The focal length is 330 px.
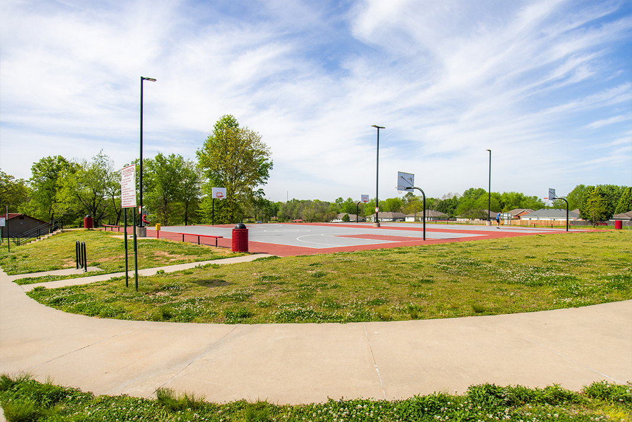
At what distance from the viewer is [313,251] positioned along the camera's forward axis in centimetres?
1585

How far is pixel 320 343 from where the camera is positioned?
4.48 meters

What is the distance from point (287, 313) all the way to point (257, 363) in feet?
6.28

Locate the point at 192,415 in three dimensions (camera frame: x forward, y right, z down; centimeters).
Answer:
(288, -107, 177)

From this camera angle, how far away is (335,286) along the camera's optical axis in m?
7.66

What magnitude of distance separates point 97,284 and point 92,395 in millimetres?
6571

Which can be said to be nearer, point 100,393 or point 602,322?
point 100,393

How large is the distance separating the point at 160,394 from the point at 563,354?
459cm

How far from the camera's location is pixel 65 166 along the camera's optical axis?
191ft

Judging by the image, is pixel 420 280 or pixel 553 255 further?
pixel 553 255

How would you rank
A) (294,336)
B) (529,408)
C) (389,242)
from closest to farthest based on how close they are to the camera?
(529,408)
(294,336)
(389,242)

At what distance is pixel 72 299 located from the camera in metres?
7.11

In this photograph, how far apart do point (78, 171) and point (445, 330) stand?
56763 millimetres

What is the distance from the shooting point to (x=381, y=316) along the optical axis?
5582mm

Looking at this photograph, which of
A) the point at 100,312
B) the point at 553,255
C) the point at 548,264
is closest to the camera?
the point at 100,312

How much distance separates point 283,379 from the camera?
11.6ft

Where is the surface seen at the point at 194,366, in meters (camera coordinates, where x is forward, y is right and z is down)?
(3.86, -1.42, 1.81)

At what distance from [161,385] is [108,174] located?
54.0 meters

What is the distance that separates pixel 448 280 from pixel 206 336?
6064mm

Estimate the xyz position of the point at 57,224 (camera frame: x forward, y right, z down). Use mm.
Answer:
(38156, -29754, 1602)

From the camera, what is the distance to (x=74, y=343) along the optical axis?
15.5 ft

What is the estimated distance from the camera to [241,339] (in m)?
4.65

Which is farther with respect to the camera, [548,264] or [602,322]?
[548,264]
